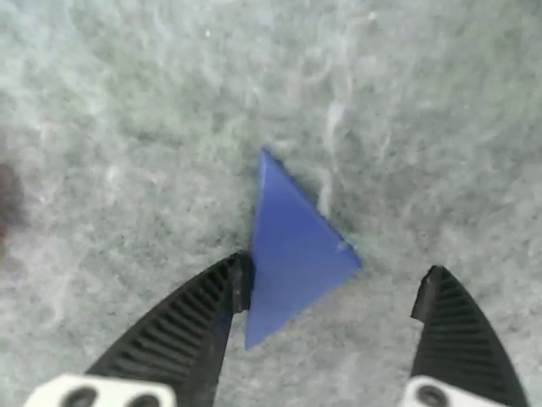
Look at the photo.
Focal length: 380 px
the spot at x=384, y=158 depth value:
11.4 cm
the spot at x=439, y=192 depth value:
11.9 cm
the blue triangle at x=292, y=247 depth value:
11.6 cm
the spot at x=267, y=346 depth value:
13.8 cm
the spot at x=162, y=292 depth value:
12.7 cm
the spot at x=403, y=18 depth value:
10.0 cm
